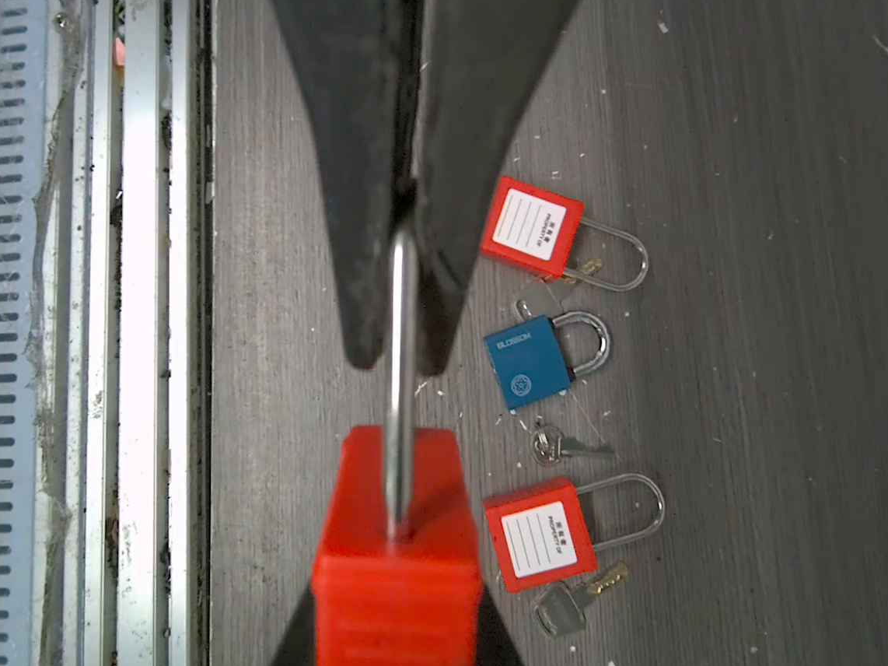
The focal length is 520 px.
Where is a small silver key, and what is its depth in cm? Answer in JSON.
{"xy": [565, 447], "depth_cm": 27.3}
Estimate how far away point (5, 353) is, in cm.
30.2
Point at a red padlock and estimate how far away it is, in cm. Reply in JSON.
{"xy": [396, 599], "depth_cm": 6.3}
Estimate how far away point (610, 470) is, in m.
0.271
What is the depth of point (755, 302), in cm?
27.2
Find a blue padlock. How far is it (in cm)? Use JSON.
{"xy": [529, 368], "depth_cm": 26.5}
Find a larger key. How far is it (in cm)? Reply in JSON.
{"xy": [557, 611], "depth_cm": 26.5}
